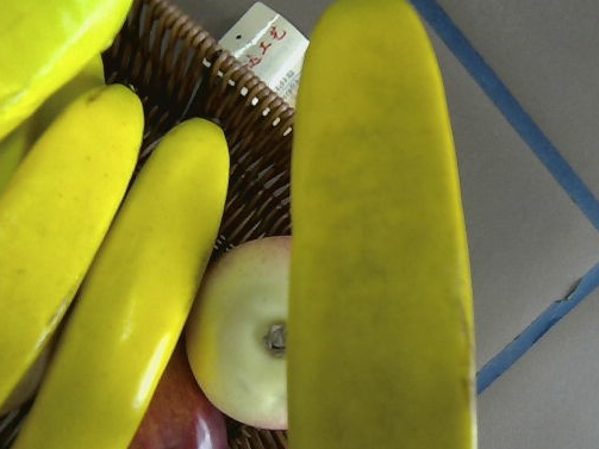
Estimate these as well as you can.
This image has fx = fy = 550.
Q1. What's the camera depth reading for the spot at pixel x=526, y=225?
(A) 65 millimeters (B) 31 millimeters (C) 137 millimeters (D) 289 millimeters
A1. D

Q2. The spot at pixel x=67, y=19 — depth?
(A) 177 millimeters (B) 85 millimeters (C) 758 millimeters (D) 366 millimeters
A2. A

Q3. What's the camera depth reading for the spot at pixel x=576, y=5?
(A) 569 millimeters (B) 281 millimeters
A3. B

